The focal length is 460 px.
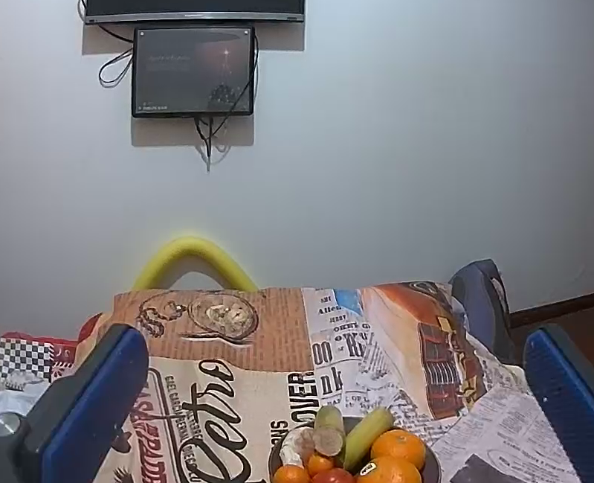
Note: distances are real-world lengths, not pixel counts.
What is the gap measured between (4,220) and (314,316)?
1.221m

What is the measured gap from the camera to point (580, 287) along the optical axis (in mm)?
2050

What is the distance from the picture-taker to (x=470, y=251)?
181.5 cm

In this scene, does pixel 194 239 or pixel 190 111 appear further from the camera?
pixel 194 239

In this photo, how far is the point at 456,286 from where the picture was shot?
66.63 inches

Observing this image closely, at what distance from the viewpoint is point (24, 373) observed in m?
0.836

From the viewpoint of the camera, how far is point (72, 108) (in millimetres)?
1355

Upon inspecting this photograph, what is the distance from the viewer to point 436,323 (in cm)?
82.4

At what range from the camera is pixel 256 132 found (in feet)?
4.945

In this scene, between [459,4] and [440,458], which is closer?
[440,458]

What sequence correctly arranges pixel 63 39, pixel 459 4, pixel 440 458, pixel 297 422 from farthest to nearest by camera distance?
pixel 459 4 → pixel 63 39 → pixel 297 422 → pixel 440 458

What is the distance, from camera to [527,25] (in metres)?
1.596

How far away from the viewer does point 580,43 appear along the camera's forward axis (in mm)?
1669

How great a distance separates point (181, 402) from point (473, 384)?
438mm

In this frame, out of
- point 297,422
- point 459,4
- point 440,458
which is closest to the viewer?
point 440,458

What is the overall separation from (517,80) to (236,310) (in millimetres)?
1520

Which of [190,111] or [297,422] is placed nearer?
[297,422]

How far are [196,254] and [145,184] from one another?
0.294 meters

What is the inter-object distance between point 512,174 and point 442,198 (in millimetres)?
358

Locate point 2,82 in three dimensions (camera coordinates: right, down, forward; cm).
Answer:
(-103.3, -50.9, 127.1)

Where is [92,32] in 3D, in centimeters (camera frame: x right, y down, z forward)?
(-69.8, -67.1, 130.0)

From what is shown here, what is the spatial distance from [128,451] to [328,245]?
4.106 ft

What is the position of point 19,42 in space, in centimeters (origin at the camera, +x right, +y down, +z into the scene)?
(-97.0, -64.2, 124.8)
